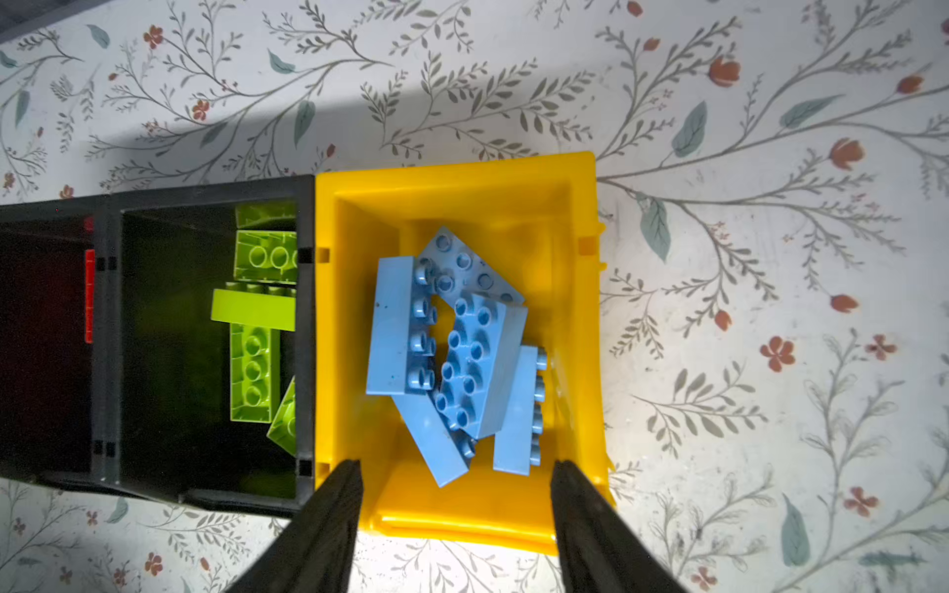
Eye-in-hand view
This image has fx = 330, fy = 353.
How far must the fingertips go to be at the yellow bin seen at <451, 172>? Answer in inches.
4.2 in.
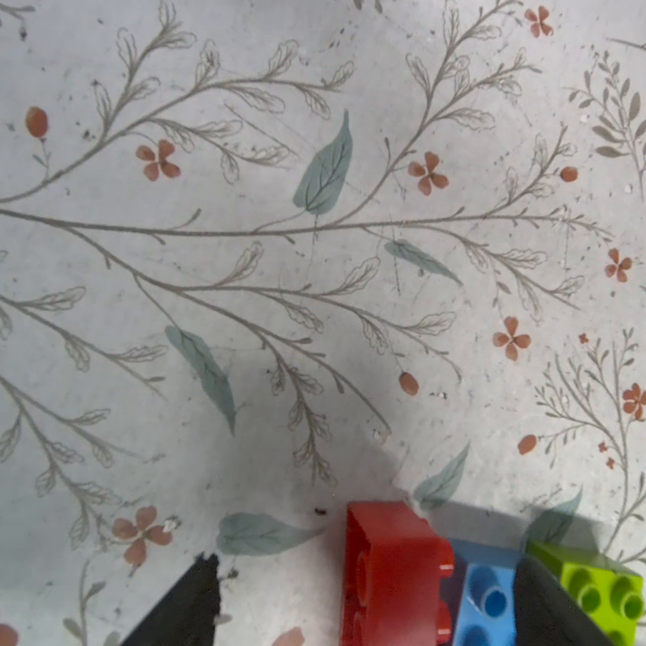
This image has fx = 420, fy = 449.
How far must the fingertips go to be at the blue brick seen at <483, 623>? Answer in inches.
2.1 in.
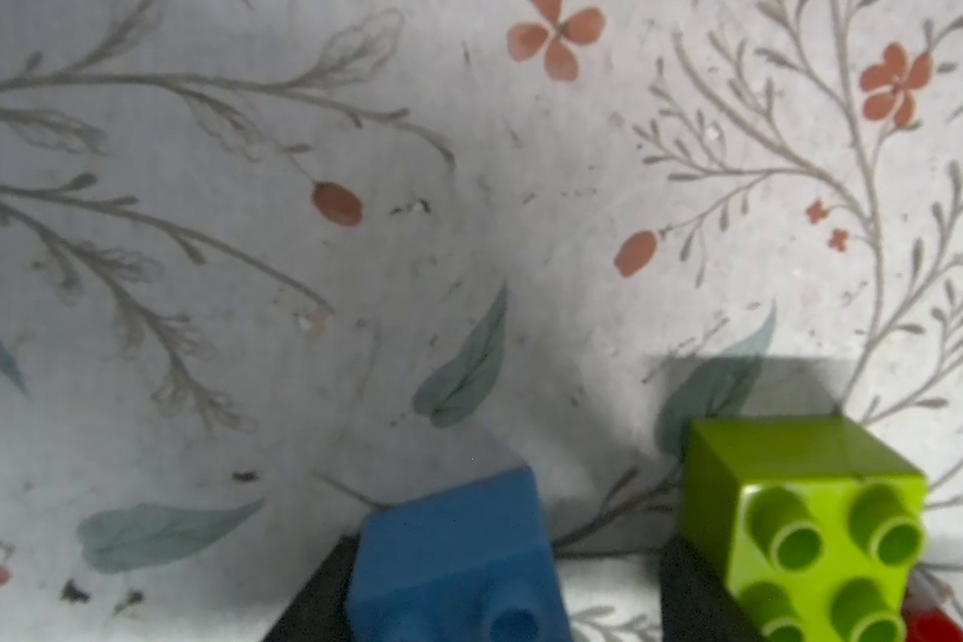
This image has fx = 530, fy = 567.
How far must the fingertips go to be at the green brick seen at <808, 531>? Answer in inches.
2.0 in.
